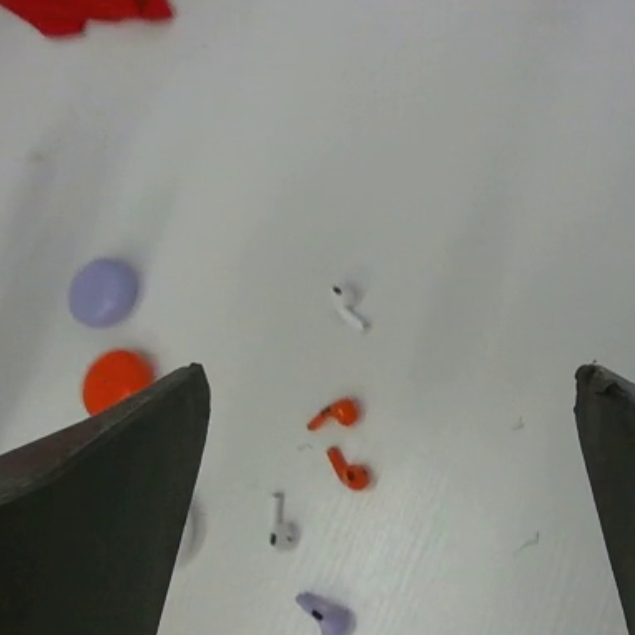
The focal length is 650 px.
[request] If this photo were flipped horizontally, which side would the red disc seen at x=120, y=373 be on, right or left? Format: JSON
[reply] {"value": "right"}
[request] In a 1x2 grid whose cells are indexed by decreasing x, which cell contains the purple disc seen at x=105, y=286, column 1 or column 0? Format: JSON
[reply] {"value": "column 1"}
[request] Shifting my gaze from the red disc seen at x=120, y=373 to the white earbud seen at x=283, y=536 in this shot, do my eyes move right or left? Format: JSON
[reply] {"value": "right"}
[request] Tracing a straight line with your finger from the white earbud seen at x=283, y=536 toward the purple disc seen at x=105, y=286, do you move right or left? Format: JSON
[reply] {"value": "left"}
